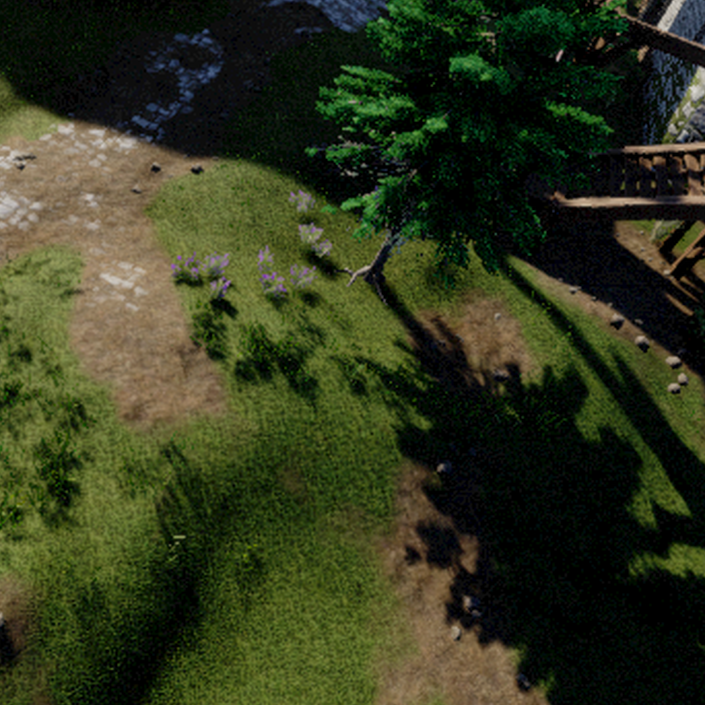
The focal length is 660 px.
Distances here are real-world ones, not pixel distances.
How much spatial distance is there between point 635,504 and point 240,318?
30.6 ft

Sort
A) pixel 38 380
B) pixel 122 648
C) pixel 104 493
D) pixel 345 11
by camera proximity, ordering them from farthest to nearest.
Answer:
pixel 345 11 → pixel 38 380 → pixel 104 493 → pixel 122 648

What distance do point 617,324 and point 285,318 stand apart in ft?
28.2

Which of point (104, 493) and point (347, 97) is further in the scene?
point (347, 97)

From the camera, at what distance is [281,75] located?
19142 millimetres

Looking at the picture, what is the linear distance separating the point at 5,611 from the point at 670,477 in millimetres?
13378

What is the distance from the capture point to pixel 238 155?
17329 mm

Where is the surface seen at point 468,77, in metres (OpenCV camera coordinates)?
(1.89, -4.57, 10.49)

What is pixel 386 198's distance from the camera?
11.6 metres

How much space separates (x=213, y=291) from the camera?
14.5 metres

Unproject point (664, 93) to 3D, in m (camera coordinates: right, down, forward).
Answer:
(13.48, -11.37, 28.34)

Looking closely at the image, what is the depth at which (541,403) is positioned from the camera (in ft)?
50.3

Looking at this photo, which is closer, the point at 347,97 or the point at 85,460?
the point at 85,460

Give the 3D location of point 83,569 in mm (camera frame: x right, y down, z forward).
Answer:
(-4096, 3202, 10225)

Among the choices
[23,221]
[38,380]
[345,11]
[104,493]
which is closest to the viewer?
[104,493]

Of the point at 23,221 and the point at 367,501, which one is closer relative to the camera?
the point at 367,501

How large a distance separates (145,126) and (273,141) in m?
3.74

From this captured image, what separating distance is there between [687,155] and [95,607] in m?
18.4

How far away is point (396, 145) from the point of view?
11.0 m

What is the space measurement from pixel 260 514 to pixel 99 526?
9.27ft

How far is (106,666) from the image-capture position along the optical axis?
9909 millimetres

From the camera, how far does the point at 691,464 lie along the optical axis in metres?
15.9

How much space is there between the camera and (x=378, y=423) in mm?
13760
